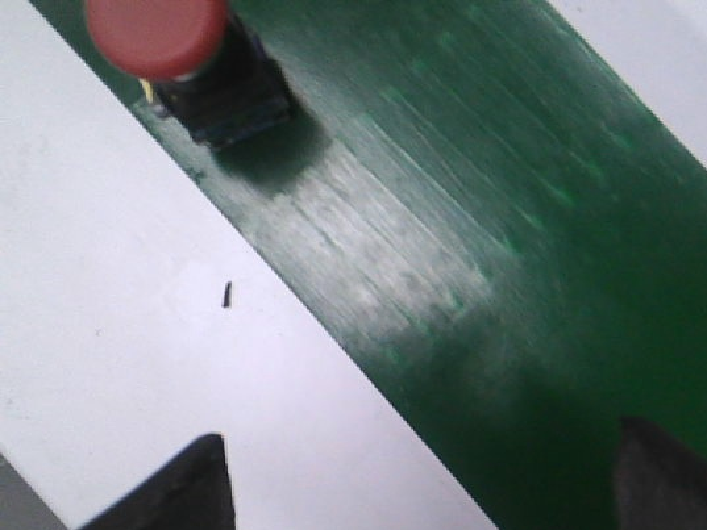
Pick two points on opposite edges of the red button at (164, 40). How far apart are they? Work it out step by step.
Real span ≈ 2.8 cm
Endpoints: (94, 40), (221, 40)
Span in pixels = 221 - 94 = 127 px
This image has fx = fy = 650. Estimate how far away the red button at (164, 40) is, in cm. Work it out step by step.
Depth = focal length · real span / span in pixels = 650 · 2.8 / 127 = 14.3 cm
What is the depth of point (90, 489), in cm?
31.1
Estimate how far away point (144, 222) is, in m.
0.319
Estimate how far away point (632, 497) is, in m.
0.107
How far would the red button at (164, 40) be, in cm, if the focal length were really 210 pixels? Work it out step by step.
Depth = focal length · real span / span in pixels = 210 · 2.8 / 127 = 4.6 cm
